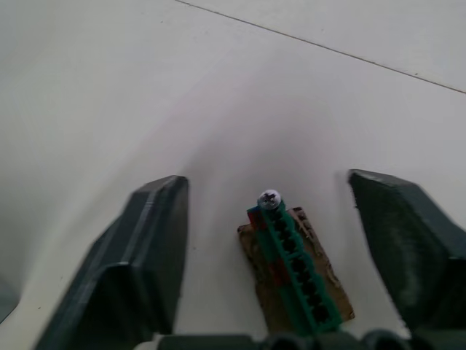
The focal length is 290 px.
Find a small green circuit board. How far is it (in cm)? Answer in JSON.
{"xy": [311, 309], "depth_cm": 7.9}
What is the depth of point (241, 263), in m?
0.098
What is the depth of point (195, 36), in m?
0.168
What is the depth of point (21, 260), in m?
0.100
